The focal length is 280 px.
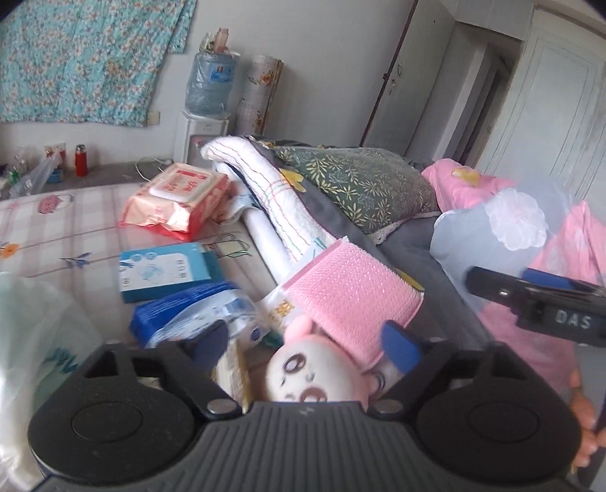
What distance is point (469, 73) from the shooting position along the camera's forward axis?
7.531 ft

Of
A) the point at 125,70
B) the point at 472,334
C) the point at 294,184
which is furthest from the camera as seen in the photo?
the point at 125,70

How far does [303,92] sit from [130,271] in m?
1.880

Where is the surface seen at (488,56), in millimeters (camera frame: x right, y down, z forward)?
(2107, -2346, 2121)

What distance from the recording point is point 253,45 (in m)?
1.358

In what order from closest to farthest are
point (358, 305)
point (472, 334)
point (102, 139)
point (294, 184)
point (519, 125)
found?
point (358, 305)
point (472, 334)
point (294, 184)
point (102, 139)
point (519, 125)

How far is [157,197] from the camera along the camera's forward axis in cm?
35.8

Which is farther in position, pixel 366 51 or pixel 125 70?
pixel 366 51

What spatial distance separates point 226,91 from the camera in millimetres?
1359

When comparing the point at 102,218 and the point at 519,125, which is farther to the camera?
the point at 519,125

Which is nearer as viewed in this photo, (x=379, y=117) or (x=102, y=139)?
(x=102, y=139)

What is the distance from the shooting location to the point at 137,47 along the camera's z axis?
102.8cm

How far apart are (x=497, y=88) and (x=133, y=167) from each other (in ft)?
13.807

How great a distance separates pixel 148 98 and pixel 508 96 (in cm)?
263.8

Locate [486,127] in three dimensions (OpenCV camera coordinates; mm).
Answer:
(2430, -1768, 2966)

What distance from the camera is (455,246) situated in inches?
15.64

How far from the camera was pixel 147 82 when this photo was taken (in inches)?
47.40

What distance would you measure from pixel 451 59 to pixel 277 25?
6.307 feet

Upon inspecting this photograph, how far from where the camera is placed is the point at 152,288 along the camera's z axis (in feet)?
0.912

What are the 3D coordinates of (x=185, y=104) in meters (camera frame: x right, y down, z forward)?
(-0.710, -0.899, 1.365)

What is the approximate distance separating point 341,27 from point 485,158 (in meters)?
1.601

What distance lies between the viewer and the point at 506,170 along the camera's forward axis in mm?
1836

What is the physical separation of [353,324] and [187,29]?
1.773 meters
